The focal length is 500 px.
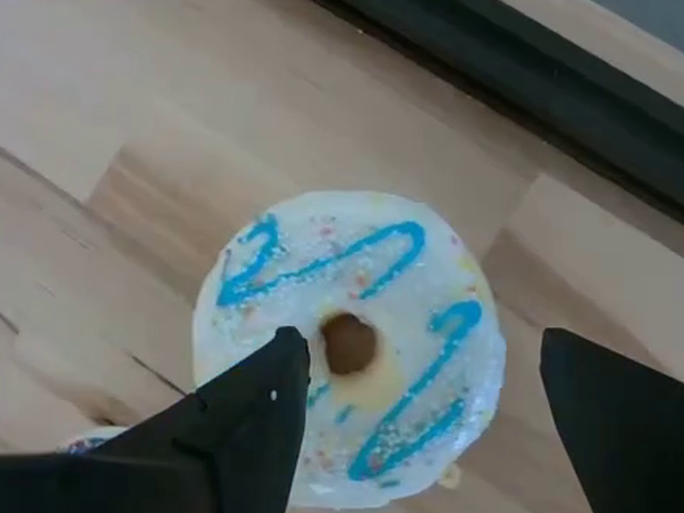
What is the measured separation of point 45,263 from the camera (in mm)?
167

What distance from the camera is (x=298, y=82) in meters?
0.158

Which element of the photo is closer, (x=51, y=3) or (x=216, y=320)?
(x=216, y=320)

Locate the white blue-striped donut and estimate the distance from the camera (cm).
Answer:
(349, 346), 12.7 cm

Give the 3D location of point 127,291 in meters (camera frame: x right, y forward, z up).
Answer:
(-0.067, 0.162, -0.011)

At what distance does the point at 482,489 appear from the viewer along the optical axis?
142mm

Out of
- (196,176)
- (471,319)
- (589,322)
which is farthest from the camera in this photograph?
(196,176)

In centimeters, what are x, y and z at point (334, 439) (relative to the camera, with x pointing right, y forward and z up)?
(-0.2, 12.1, -4.4)

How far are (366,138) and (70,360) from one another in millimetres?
116

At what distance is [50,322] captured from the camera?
165 millimetres

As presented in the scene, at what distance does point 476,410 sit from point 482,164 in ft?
0.234

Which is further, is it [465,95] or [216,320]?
[465,95]

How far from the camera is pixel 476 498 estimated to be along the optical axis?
14.2cm

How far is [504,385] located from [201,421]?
0.330ft

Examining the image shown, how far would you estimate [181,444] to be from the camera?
62mm

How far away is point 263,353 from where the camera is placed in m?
0.094

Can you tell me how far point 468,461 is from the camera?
14.3 centimetres

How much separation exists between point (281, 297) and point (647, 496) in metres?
0.084
